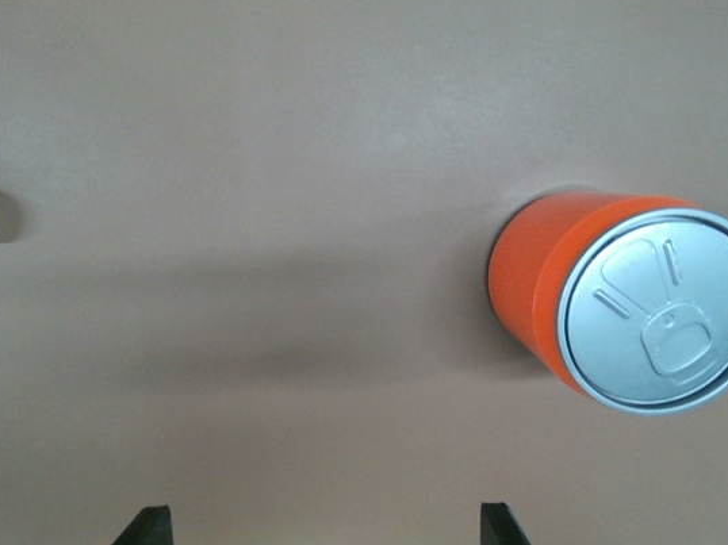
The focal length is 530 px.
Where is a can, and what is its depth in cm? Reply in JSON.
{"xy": [639, 295], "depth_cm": 39.3}
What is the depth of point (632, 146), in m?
0.555
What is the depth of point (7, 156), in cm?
56.9
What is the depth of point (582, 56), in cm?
53.3
